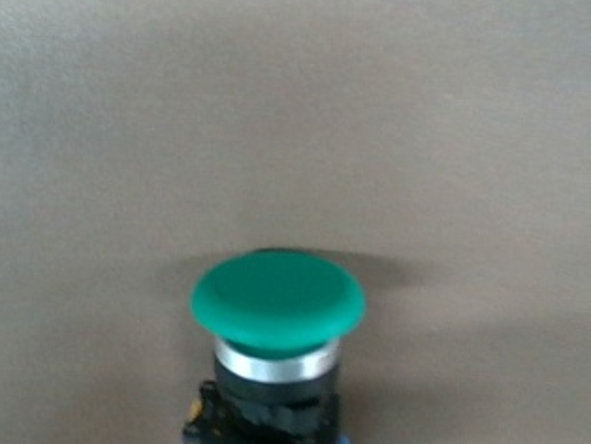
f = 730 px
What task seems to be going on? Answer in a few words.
Possibly pressing a button
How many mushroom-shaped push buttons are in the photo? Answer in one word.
One
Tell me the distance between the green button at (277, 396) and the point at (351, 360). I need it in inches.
1.3
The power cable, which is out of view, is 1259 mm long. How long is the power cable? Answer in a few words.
1259 mm
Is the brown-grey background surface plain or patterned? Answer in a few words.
Plain, with no pattern
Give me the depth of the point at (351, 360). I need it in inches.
7.4
